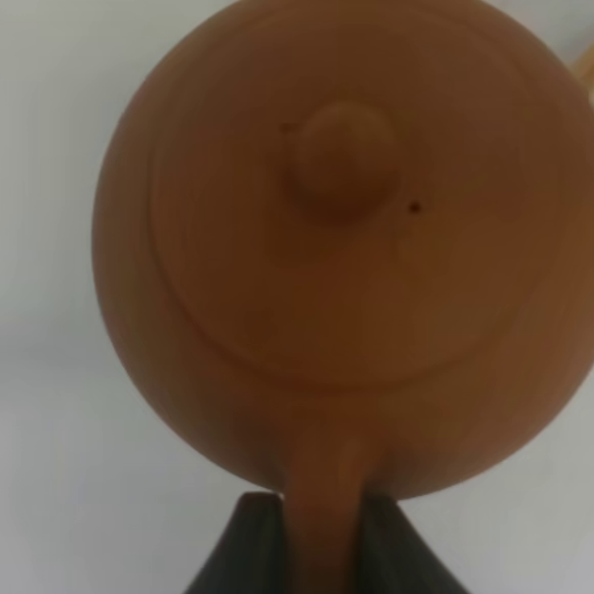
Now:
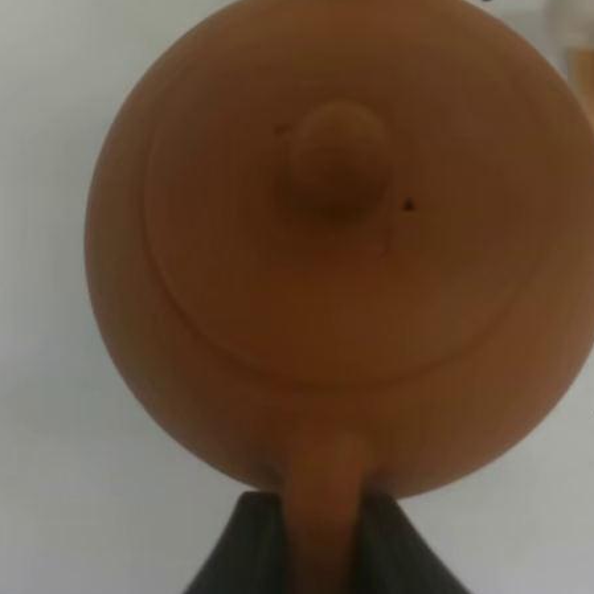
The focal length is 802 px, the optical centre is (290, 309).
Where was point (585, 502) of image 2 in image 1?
[533, 547]
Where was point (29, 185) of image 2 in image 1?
[56, 228]
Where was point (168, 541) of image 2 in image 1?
[162, 550]
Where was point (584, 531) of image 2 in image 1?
[530, 572]
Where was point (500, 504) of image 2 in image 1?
[457, 543]
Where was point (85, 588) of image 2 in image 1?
[87, 583]
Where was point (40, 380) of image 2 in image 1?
[56, 400]
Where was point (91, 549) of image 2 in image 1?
[94, 551]
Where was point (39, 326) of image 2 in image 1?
[58, 352]
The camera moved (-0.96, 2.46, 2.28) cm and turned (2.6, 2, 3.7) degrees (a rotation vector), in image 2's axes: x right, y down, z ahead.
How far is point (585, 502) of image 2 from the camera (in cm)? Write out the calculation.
Same point in image 1: (533, 547)
Lens distortion: small
With the camera's turn undone = (533, 547) rotated by (-2.6, -2, -3.7) degrees = (522, 569)
Disparity in y = 569 - 502 = 67 px
Pixels from centre = 569 - 309 = 260 px
Depth = (focal length * move down - pixels from centre * move ahead) / disparity = (802 * 2.46 - 260 * 2.28) / 67 = (1972.92 - 592.8) / 67 = 1380.12 / 67 = 20.6 cm
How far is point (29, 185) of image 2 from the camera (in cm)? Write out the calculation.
Same point in image 1: (56, 228)
Lens distortion: small
With the camera's turn undone = (56, 228) rotated by (-2.6, -2, -3.7) degrees = (22, 280)
Disparity in y = 280 - 185 = 95 px
Pixels from centre = 280 - 309 = -29 px
Depth = (focal length * move down - pixels from centre * move ahead) / disparity = (802 * 2.46 - (-29) * 2.28) / 95 = (1972.92 - (-66.12)) / 95 = 2039.04 / 95 = 21.5 cm
